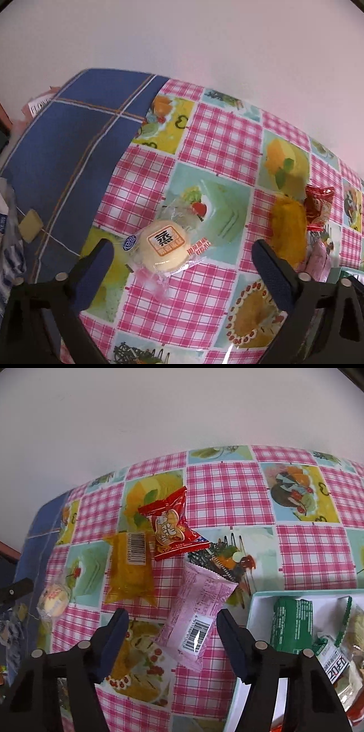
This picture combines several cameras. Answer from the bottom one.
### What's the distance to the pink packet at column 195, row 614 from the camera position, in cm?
15.7

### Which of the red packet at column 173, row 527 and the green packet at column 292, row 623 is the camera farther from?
red packet

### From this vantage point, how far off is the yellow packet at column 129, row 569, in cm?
18.8

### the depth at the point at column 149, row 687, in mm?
162

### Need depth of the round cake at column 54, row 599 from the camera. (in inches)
8.2

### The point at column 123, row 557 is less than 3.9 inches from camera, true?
no

